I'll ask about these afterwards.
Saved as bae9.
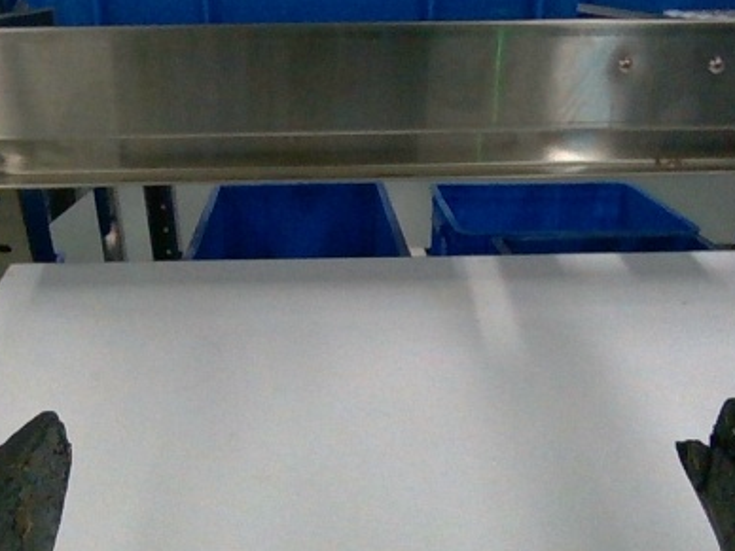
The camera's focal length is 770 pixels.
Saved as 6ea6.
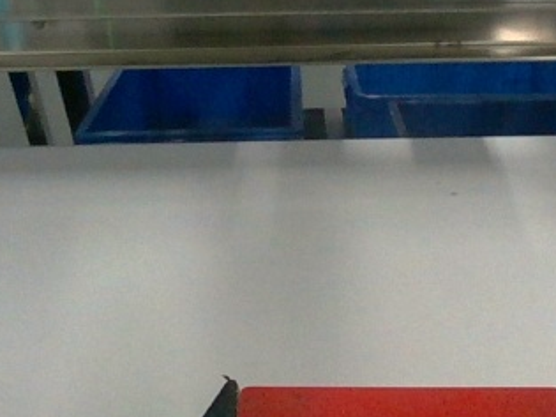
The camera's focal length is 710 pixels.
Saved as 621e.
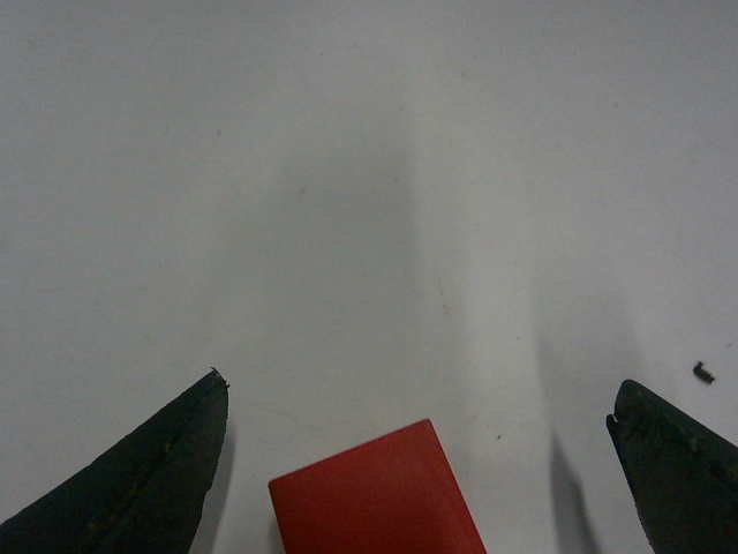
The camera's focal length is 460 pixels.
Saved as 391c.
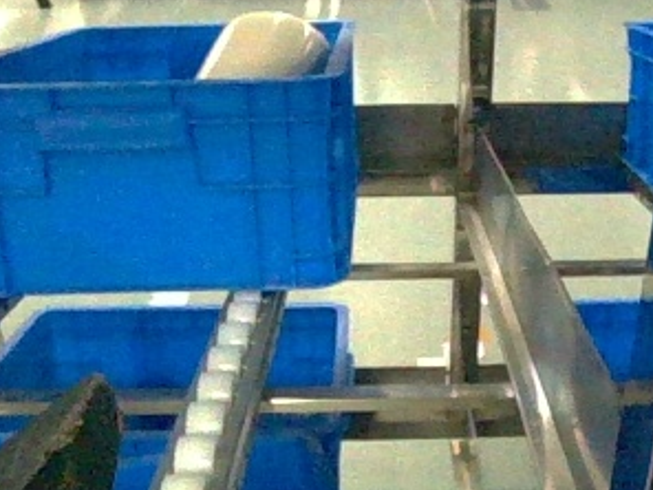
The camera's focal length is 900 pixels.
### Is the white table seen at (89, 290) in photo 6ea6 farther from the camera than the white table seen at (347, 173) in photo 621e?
Yes

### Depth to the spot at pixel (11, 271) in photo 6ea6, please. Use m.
About 0.438 m

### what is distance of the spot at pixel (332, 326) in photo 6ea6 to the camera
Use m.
About 0.391 m

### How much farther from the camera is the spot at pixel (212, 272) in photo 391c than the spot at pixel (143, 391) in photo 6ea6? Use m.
0.309 m

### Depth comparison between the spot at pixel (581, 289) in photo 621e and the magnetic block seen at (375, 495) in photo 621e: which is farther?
The spot at pixel (581, 289) in photo 621e

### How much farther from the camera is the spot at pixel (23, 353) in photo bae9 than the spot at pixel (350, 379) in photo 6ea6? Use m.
0.112 m

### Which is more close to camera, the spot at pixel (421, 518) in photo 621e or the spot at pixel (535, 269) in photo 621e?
The spot at pixel (421, 518) in photo 621e

